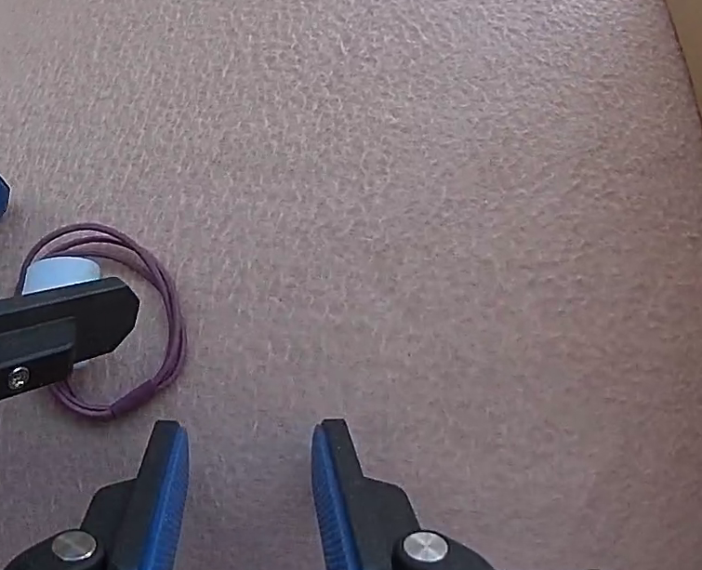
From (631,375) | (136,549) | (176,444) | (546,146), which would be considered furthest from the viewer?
(546,146)

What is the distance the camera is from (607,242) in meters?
0.15

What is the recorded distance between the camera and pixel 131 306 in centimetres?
12.8

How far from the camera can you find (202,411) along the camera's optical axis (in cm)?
13.5

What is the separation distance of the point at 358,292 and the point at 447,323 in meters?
0.02

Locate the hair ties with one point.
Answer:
(152, 334)

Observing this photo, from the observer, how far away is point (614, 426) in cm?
13.0

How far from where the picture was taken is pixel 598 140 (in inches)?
6.17

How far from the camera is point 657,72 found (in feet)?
0.54

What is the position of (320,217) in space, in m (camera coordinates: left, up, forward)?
(0.008, 0.018, 0.151)

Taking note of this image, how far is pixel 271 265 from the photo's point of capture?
0.483ft

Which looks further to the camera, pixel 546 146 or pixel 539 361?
pixel 546 146

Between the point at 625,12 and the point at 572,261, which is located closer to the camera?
the point at 572,261

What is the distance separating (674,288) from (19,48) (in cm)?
23.8

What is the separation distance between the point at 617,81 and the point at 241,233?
12.9cm

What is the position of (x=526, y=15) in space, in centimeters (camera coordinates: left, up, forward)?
(-6.3, 9.0, 17.4)

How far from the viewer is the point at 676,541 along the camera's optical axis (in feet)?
0.39

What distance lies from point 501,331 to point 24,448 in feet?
0.42
